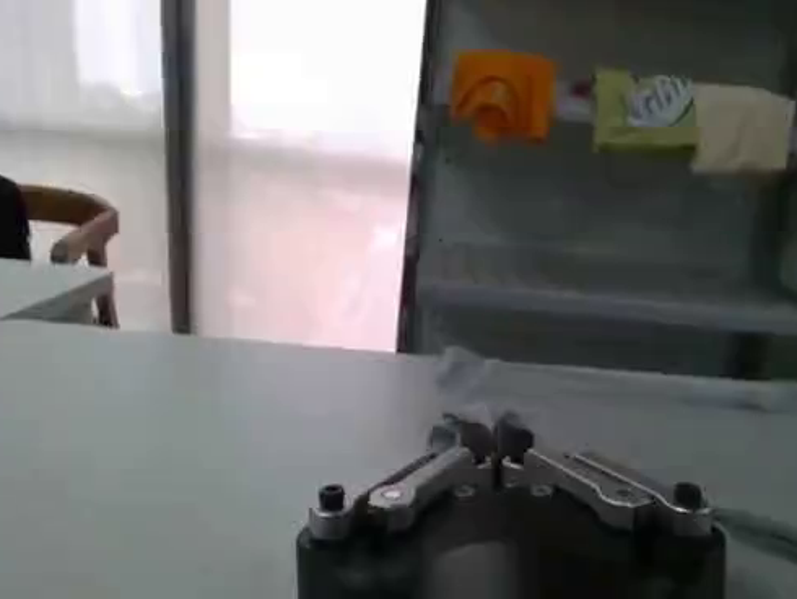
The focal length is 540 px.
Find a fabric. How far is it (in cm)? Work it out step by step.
Location: (503, 80)
Endpoints: (451, 96), (552, 96)
Size in pixels = 552 - 451 = 101 px
Physical size ~ 18.0 cm
Distance from the camera = focal length * physical size / size in pixels = 540 * 18.0 / 101 = 96.2 cm
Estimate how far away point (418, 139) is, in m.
1.334
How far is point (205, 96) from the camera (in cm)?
150.6
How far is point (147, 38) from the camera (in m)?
1.473
